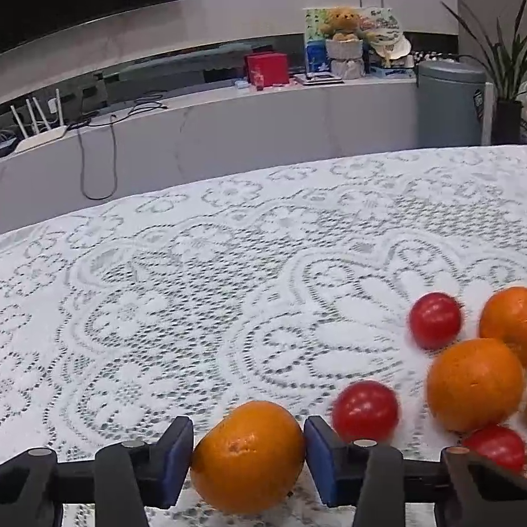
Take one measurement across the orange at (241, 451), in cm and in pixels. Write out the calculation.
Real size ≈ 3.5 cm
Edge pixels: (217, 424), (285, 499)
Size in pixels = √((285 − 217)² + (499 − 424)²) = 101 px
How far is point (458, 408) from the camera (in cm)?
15.9
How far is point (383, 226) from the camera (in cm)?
32.6
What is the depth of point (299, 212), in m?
0.357
